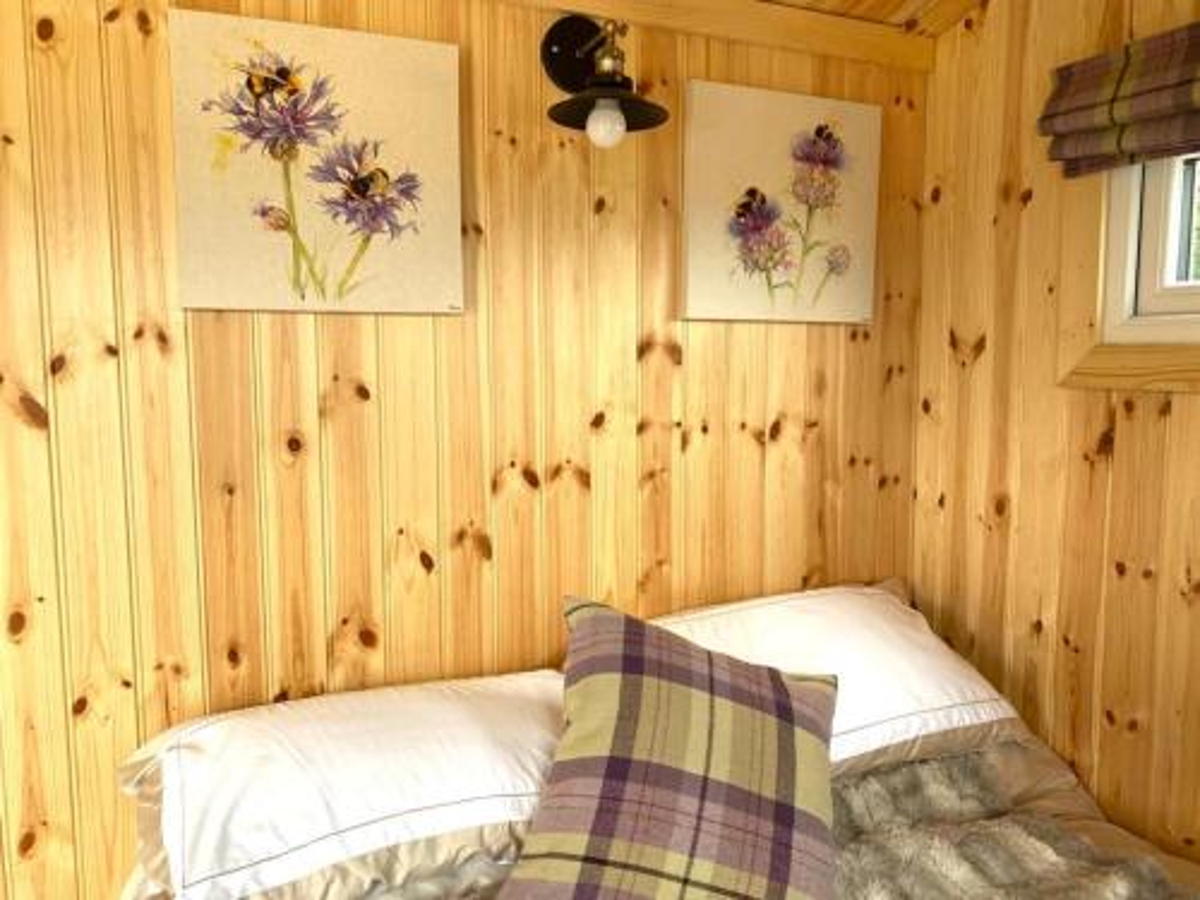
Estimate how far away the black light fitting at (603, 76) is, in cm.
138.6
